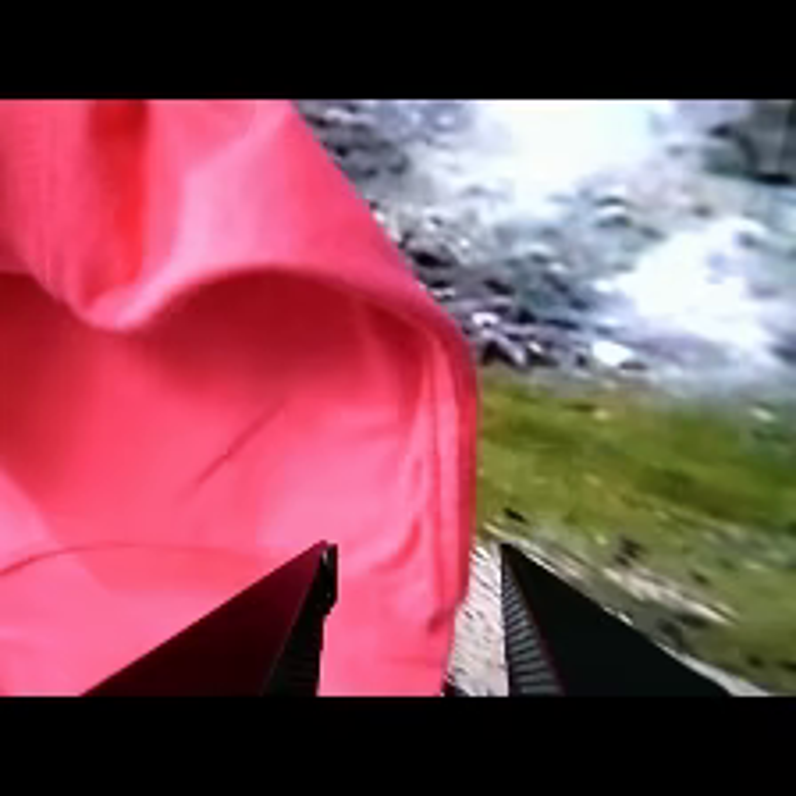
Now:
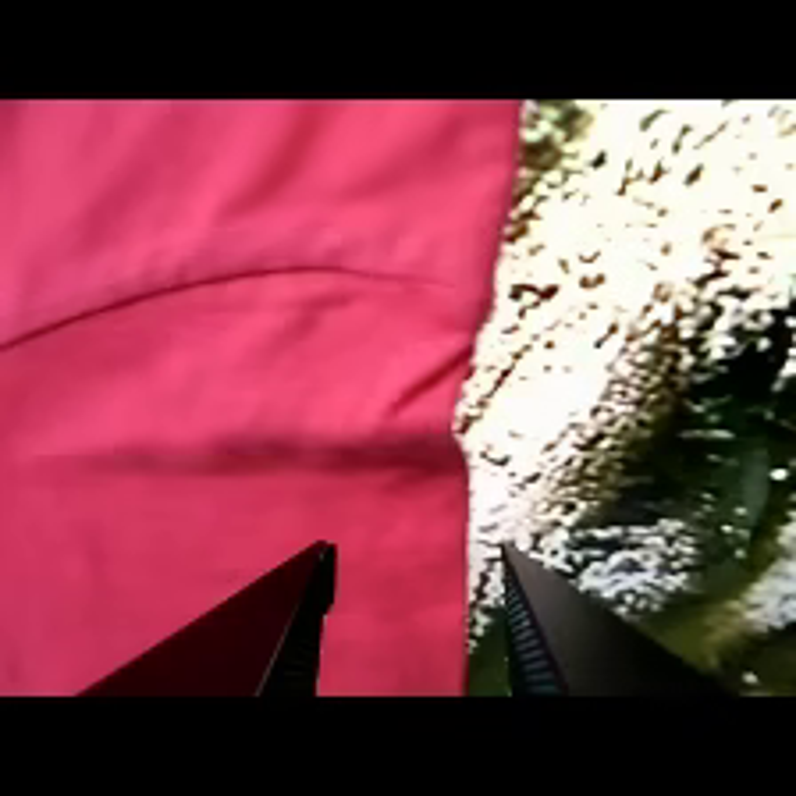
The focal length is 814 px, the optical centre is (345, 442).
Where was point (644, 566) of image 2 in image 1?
out of view
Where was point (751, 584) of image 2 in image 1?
out of view
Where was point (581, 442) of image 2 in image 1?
out of view
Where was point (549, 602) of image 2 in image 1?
on the gripper
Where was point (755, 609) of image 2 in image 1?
out of view
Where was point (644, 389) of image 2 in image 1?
out of view
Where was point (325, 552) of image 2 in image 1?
on the gripper
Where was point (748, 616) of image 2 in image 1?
out of view
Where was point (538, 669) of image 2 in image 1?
on the gripper
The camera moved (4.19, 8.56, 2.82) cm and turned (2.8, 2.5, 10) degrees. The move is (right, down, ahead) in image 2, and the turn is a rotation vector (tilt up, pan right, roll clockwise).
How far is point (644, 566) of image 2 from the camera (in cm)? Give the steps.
In image 1: out of view, so can't triangulate
Depth by eye ≈ 17.5 cm
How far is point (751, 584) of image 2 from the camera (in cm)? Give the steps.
In image 1: out of view, so can't triangulate
Depth by eye ≈ 16.9 cm
